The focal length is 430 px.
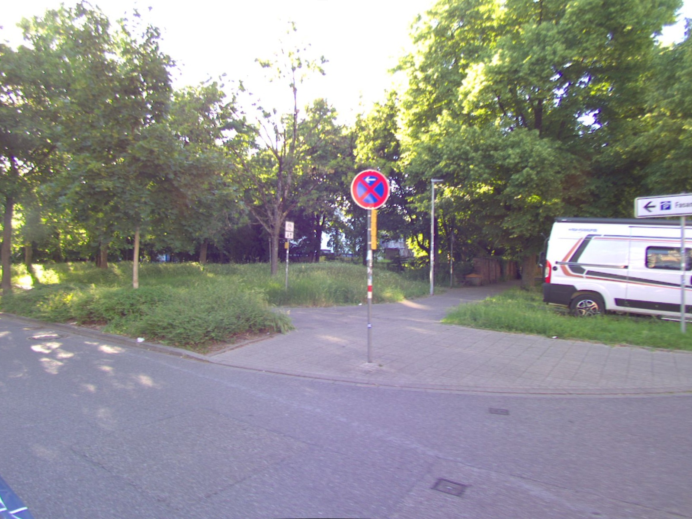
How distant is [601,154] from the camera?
18.2m

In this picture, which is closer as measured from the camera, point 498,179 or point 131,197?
point 131,197

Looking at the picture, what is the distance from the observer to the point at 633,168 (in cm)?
1775

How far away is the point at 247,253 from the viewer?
3658cm

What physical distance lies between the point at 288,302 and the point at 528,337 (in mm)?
7674

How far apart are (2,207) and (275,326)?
11812 millimetres

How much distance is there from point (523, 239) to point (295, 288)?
11.4 meters

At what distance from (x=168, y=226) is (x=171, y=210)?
0.46 metres

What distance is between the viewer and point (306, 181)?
1261 inches

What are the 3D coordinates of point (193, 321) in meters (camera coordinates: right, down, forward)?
(-2.88, 1.15, 8.05)

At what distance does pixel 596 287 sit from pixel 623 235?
4.45ft

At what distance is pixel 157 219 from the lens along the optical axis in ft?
40.9

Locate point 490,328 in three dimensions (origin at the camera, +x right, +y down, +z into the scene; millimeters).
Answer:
(3168, 1491, 9691)

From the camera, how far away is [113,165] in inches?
440

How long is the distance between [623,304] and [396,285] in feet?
26.1

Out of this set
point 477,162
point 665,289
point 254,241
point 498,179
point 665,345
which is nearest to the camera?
point 665,345

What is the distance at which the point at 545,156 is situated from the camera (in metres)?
14.9

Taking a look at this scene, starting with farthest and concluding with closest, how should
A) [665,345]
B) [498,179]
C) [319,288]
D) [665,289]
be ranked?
[498,179] > [319,288] > [665,289] > [665,345]

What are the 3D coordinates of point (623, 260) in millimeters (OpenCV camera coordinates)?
(6685, 18, 10744)

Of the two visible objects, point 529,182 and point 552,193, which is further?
point 552,193

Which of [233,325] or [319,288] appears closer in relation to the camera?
[233,325]

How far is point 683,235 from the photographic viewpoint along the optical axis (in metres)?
10.3

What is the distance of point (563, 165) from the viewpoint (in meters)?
17.2
